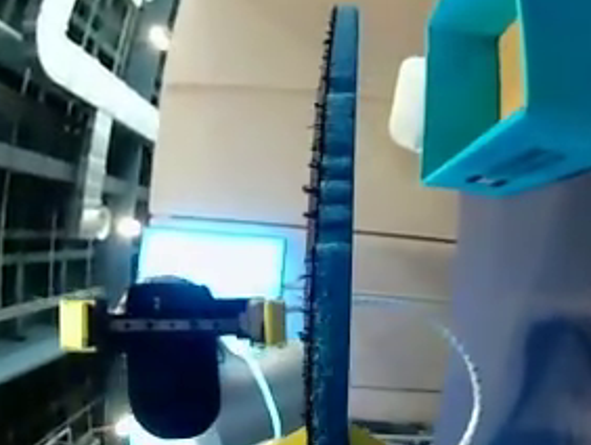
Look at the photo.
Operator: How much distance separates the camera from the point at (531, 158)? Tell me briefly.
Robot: Estimated at 42cm.
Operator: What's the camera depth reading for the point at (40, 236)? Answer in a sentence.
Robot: I'd estimate 540cm.
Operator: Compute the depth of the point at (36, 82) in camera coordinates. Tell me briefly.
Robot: Somewhere near 455cm.
